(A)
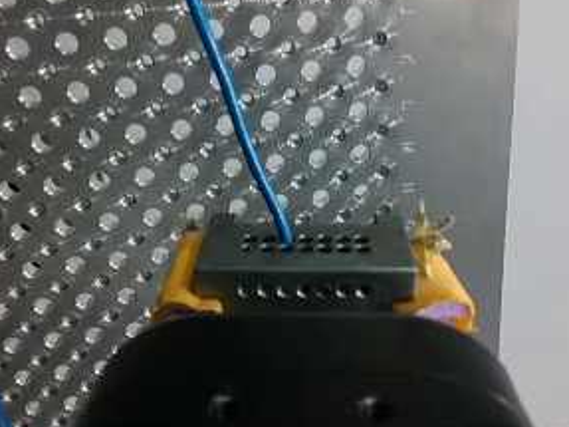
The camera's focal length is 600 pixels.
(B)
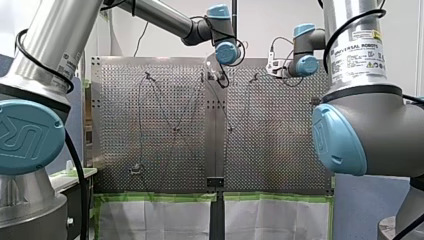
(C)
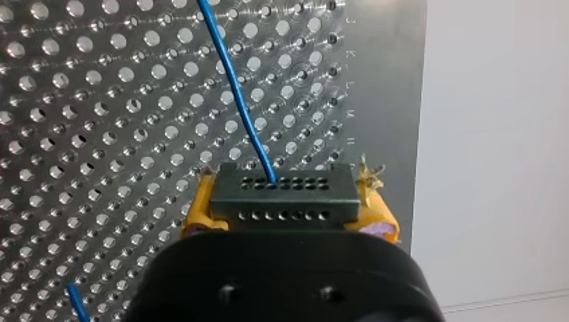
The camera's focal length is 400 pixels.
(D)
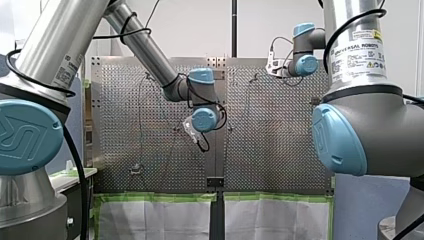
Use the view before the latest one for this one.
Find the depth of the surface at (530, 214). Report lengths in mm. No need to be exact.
1193 millimetres

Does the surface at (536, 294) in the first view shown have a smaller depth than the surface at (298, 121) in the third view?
No

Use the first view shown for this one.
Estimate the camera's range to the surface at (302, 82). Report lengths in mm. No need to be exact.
291 millimetres

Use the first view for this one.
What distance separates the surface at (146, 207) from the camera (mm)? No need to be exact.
310 millimetres

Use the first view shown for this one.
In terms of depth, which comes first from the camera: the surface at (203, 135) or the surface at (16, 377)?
The surface at (203, 135)

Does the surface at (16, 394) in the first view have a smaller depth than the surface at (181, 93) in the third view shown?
No

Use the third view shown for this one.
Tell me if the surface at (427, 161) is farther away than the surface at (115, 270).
Yes

